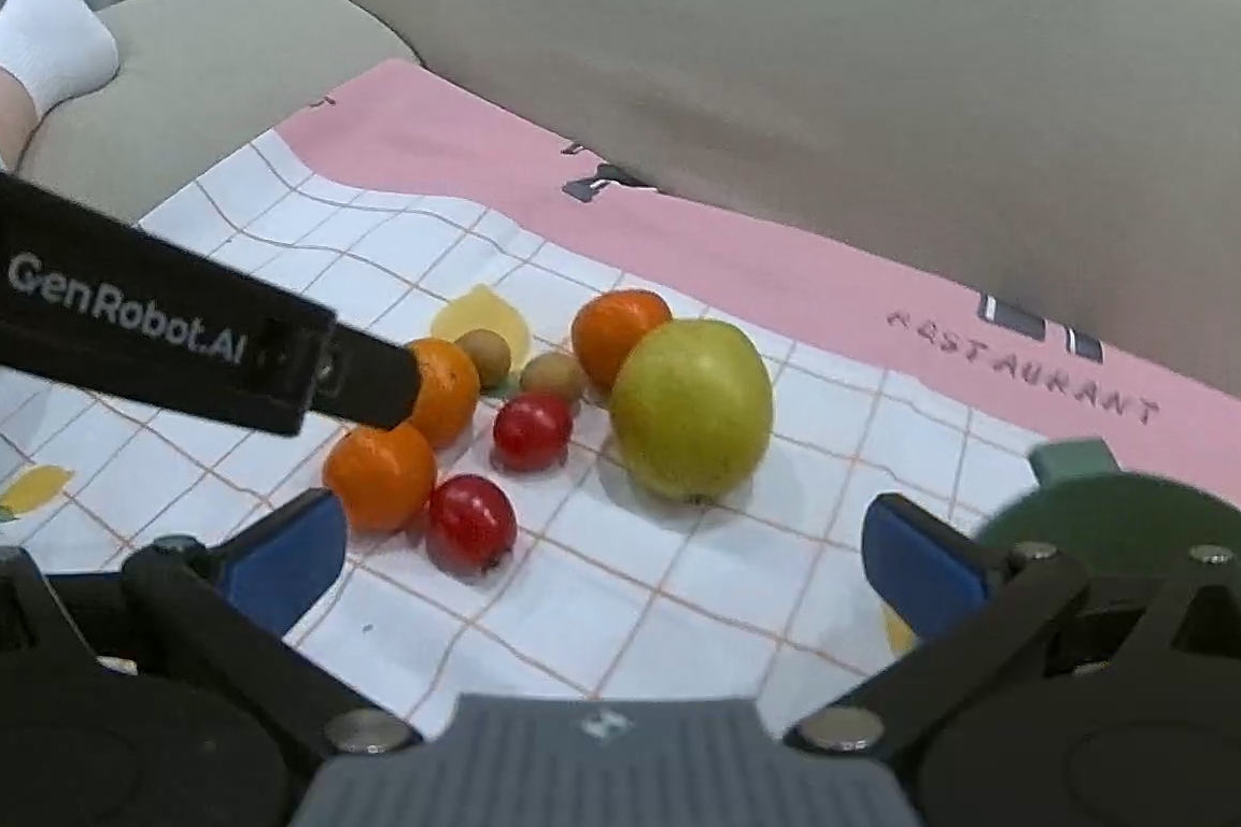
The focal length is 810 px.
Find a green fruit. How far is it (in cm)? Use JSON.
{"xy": [693, 396], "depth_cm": 28.5}
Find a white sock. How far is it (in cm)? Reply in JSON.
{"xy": [47, 41], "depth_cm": 41.8}
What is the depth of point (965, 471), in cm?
32.9
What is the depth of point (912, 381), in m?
0.374
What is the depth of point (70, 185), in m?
0.404
